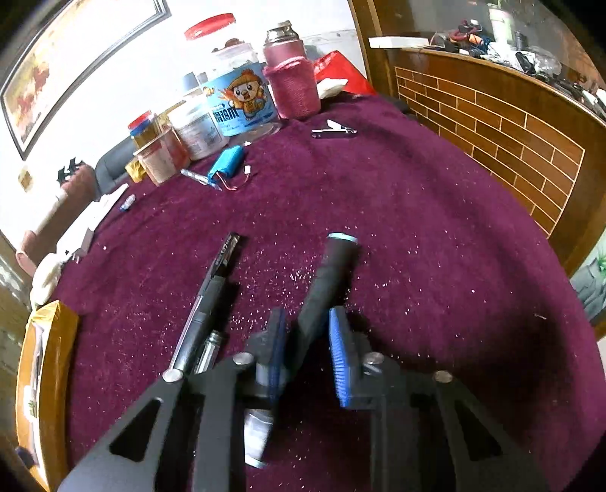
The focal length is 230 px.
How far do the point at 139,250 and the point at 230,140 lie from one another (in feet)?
0.723

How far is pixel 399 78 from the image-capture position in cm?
83.0

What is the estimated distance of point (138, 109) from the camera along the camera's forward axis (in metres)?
1.078

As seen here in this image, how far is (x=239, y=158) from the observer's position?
28.5 cm

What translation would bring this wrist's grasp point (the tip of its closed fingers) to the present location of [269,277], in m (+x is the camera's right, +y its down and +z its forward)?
(-0.025, -0.022, 0.029)

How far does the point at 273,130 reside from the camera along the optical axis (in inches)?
12.71

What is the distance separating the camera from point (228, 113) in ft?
0.926

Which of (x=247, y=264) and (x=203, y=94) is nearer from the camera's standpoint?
(x=247, y=264)

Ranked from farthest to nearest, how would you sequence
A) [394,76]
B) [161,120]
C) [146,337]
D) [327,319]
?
[394,76]
[161,120]
[146,337]
[327,319]

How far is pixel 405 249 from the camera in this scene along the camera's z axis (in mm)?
143

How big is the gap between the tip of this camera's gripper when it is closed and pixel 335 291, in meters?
0.023

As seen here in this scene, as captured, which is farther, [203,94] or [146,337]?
[203,94]

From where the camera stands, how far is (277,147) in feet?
0.940

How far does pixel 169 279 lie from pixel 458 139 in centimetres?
95.7

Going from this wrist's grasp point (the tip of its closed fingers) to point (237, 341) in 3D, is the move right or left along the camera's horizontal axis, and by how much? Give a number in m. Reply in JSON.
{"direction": "left", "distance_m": 0.043}

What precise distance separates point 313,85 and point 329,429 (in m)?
0.424

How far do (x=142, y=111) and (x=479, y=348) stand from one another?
76.18 inches

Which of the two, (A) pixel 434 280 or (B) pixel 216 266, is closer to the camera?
(A) pixel 434 280

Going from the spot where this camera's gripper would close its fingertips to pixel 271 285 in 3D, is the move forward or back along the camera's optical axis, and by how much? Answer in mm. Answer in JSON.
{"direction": "forward", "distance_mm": 25}

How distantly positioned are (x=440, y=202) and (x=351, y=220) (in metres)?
0.074

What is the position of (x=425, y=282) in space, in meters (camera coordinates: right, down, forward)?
(0.072, 0.016, 0.125)

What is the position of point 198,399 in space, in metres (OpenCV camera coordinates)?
(-0.035, 0.047, 0.061)

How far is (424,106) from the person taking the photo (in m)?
0.753

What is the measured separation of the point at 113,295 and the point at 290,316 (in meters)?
0.223

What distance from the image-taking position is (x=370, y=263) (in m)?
0.144

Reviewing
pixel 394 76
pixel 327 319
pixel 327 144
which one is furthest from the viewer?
pixel 394 76

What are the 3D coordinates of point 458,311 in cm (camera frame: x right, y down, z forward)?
(8.6, 3.1, 10.8)
